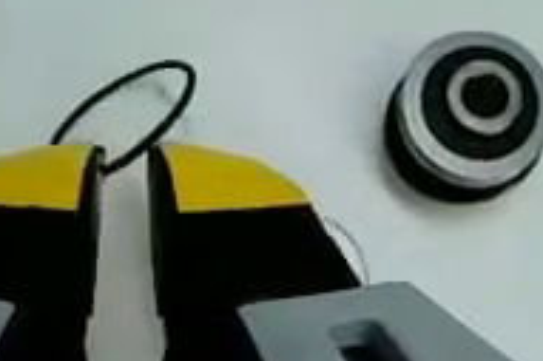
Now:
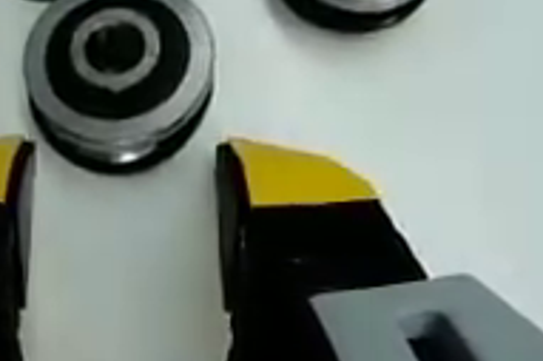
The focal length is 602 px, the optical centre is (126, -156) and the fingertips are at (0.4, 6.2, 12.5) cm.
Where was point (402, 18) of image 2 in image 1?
[518, 182]
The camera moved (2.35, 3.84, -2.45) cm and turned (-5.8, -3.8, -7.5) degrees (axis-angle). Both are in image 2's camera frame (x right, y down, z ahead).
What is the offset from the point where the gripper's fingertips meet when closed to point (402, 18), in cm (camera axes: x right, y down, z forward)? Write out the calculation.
In image 1: (518, 182)
Lens distortion: too large to triangulate
Estimated depth ~ 13.1 cm
Right of the camera ~ 6.7 cm
Down from the camera ~ 4.2 cm
From the fingertips = (right, down, depth) - fingertips = (6.7, 4.2, 13.1) - (0.4, 6.2, 12.5) = (6.3, -2.0, 0.6) cm
Between the fingers? no
